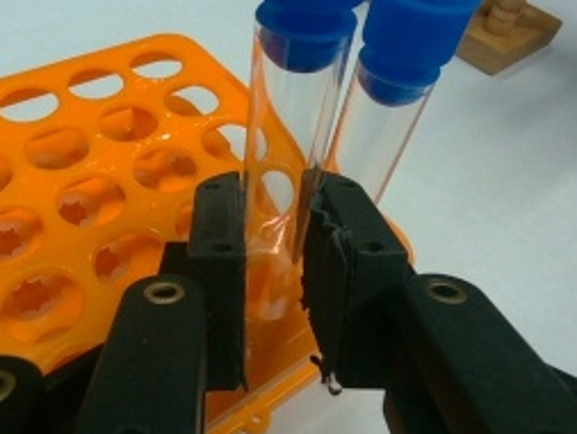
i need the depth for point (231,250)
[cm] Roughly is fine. 8 cm
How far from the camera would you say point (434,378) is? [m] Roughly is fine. 0.06 m
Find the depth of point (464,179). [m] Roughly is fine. 0.23 m
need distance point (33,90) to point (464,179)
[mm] 179 mm
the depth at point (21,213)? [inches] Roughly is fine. 5 in
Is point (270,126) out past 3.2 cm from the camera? yes
